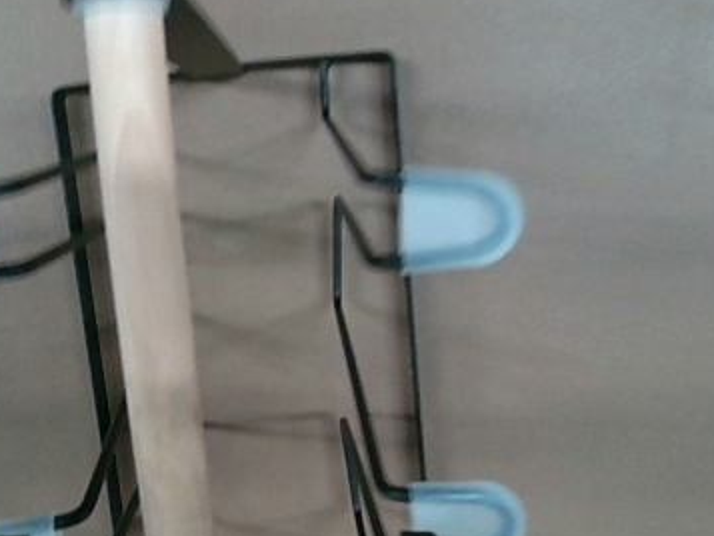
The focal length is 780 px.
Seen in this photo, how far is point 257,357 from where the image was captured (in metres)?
0.312

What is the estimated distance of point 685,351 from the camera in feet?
1.059

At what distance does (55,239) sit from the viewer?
0.981 ft

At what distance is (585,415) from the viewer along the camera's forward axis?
0.325 metres

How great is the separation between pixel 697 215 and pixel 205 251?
19.1 cm

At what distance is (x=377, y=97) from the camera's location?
0.977 feet

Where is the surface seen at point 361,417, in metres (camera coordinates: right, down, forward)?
(0.001, 0.061, 0.319)

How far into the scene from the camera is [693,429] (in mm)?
329

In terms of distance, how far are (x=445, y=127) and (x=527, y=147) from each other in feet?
0.106

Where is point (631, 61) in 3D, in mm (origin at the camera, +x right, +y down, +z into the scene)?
(101, -77, 302)

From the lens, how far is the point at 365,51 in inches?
11.60

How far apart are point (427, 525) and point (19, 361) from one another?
0.207 metres

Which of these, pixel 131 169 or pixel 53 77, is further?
pixel 53 77

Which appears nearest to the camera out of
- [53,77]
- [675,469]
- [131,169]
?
[131,169]

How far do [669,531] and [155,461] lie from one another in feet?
0.896

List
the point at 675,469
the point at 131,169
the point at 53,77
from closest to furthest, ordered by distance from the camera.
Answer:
the point at 131,169, the point at 53,77, the point at 675,469

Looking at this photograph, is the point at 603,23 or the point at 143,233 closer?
the point at 143,233

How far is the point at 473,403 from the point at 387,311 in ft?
0.171

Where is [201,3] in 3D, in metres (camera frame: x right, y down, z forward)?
(-0.059, -0.100, 0.287)

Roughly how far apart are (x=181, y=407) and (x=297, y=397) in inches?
7.42

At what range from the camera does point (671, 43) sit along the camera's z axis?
0.302 meters

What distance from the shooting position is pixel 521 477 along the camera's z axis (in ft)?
1.077

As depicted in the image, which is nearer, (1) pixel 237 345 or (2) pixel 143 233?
(2) pixel 143 233
